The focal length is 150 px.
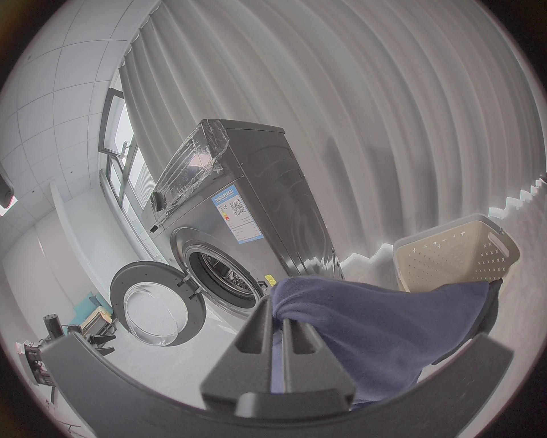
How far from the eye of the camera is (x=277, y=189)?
13.59 inches

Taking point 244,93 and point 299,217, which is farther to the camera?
point 244,93

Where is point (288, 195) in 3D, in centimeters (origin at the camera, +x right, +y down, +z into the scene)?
(3.6, -6.0, 38.6)

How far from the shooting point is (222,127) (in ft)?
0.745

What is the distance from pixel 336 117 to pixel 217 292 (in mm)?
930

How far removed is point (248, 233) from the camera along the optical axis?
0.918 ft

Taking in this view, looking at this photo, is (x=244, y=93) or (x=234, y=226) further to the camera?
(x=244, y=93)

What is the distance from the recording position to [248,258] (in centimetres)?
31.9

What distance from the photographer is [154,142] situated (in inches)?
36.52

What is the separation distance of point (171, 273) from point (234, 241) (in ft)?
1.391

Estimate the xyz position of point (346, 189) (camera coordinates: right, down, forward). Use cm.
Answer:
(35.5, -14.5, 68.0)

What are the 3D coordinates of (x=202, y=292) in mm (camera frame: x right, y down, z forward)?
(-328, 341, 596)

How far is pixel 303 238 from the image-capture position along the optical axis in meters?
0.393

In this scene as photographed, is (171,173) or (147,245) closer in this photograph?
(171,173)

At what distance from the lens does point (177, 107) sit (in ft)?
2.396

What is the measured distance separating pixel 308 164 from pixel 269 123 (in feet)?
0.905

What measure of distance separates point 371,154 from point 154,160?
1596mm

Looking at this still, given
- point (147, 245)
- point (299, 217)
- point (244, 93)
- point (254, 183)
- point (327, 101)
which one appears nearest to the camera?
point (254, 183)

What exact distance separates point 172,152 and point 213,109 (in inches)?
19.20

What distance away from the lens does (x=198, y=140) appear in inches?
8.65

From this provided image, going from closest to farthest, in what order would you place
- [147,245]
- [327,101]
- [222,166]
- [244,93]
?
[222,166]
[327,101]
[244,93]
[147,245]

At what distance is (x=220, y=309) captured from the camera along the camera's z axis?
623 mm

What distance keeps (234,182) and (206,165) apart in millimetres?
57
